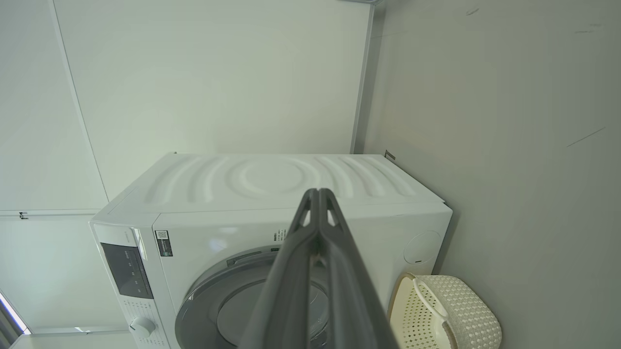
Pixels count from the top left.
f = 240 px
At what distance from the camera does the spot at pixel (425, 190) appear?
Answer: 0.665 m
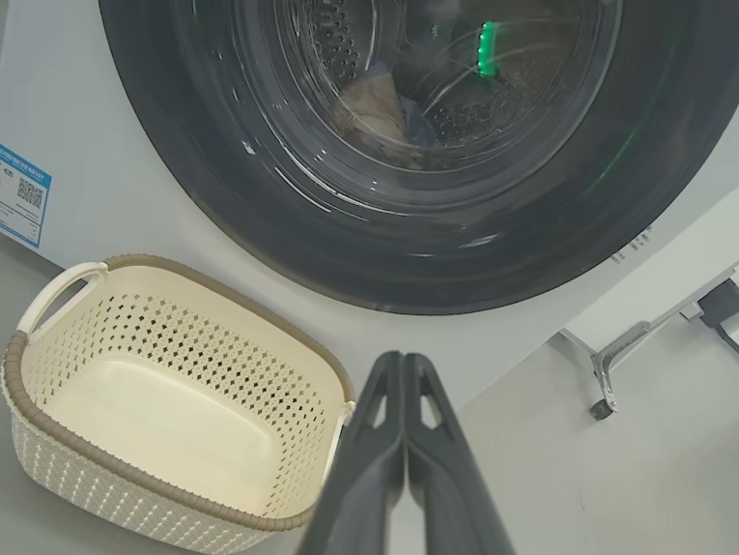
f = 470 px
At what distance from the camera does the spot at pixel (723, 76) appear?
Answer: 0.320 m
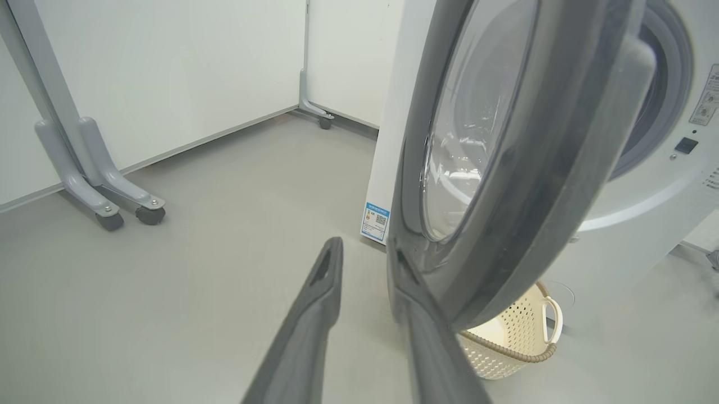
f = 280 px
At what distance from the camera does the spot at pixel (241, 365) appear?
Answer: 0.407 m
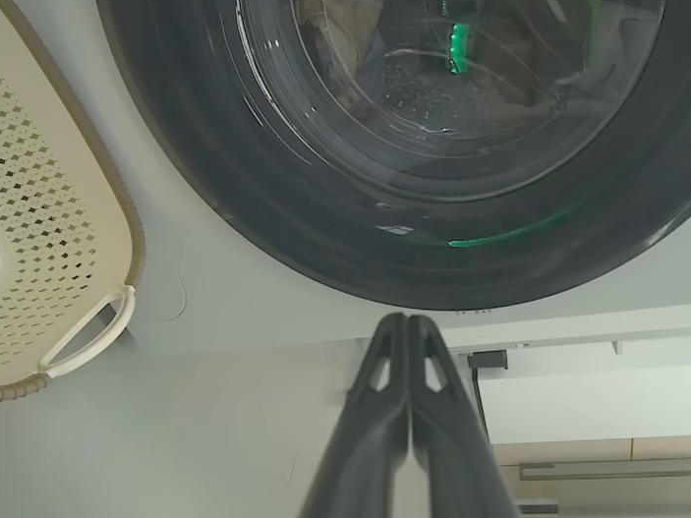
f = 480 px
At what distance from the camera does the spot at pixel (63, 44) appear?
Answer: 0.374 m
